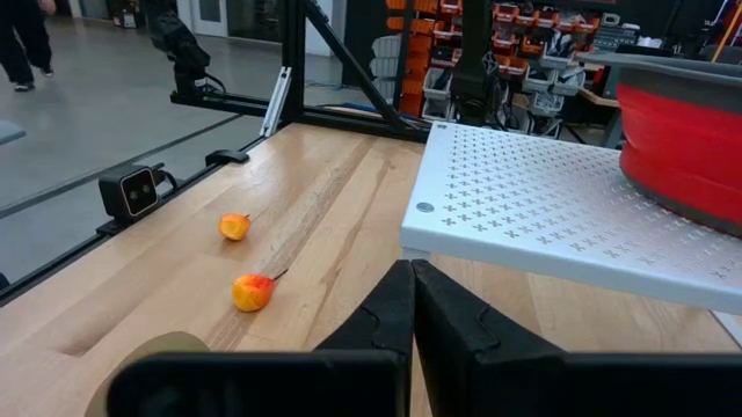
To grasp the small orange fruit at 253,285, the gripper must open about 1.2 inches.
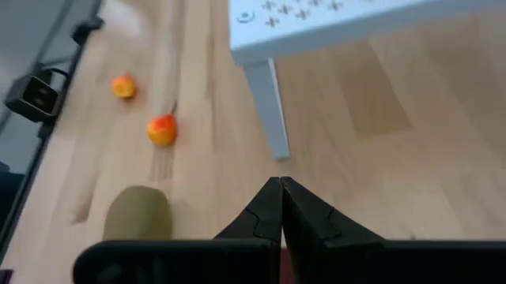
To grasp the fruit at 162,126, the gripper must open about 1.2 inches.
